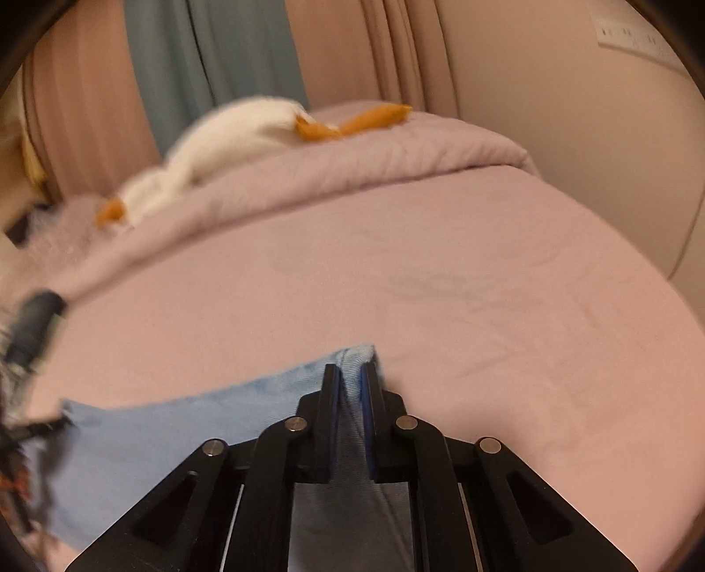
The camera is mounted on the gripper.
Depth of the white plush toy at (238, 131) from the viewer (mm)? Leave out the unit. 487
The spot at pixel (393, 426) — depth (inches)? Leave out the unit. 3.1
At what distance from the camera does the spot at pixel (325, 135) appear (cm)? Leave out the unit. 53.4
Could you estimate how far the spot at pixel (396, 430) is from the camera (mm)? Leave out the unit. 77
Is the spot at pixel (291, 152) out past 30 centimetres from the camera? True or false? true
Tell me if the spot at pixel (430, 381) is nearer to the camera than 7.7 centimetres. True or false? false
